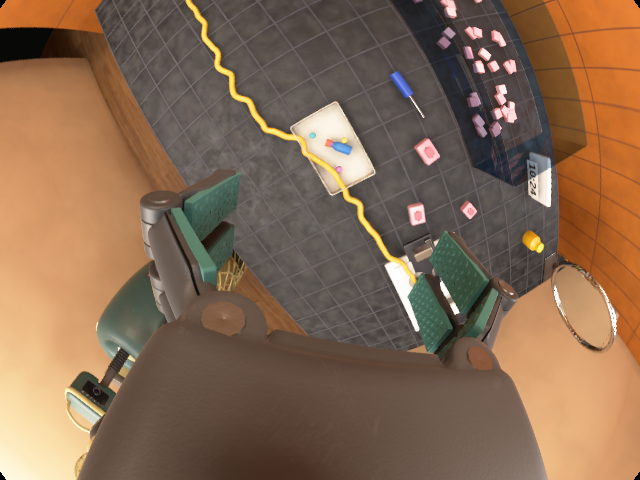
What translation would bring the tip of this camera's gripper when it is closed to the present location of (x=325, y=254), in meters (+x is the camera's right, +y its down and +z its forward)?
(0.009, 0.046, 0.642)

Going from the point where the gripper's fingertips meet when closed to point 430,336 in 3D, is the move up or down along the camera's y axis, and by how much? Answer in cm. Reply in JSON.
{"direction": "down", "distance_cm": 4.9}

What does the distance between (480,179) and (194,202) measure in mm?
786

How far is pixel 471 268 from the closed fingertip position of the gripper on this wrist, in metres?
0.07

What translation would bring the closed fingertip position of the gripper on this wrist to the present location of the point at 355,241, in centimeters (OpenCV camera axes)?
(10.3, 0.3, 61.3)

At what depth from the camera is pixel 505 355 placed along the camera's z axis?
46.47 inches

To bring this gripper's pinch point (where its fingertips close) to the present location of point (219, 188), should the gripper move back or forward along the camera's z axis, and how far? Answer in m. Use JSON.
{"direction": "back", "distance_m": 0.037}

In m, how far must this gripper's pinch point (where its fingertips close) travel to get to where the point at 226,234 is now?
0.06

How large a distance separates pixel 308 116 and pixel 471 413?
627mm

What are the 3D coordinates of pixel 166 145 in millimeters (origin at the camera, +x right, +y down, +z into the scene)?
(-495, -305, 615)

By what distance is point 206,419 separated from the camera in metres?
0.02

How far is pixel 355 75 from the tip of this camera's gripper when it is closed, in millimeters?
575

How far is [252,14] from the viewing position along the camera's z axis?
42.5 cm

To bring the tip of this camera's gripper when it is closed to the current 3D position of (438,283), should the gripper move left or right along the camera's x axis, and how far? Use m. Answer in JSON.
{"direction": "right", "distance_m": 0.062}

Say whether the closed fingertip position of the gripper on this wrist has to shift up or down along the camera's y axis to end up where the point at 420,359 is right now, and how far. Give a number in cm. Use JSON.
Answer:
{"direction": "down", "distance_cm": 2.5}

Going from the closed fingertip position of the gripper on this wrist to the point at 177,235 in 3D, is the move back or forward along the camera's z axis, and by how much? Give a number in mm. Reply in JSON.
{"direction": "back", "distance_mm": 73}

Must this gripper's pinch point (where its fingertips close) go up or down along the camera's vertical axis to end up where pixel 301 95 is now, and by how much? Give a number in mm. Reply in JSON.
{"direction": "up", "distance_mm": 381}

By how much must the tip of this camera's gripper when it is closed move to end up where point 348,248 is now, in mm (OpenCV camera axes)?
(83, 26, 626)

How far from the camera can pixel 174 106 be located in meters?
0.56

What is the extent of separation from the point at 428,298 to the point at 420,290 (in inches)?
0.43
